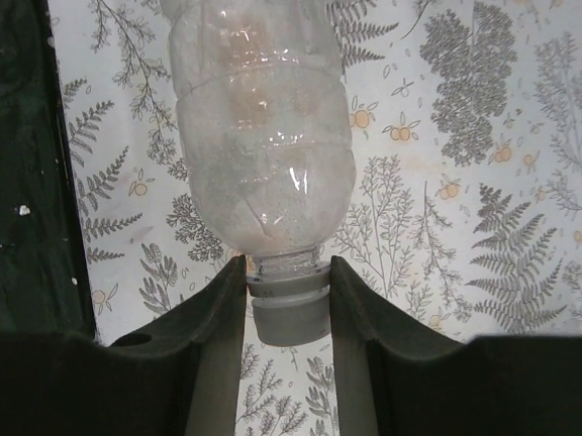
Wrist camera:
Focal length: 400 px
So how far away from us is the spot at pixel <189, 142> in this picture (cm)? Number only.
13.8

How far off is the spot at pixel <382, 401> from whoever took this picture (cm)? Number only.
6.2

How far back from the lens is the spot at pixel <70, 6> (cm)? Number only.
23.7

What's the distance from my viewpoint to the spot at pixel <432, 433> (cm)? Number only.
4.9

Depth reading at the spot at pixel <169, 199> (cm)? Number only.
25.9

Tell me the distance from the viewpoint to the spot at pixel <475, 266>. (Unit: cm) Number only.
32.4

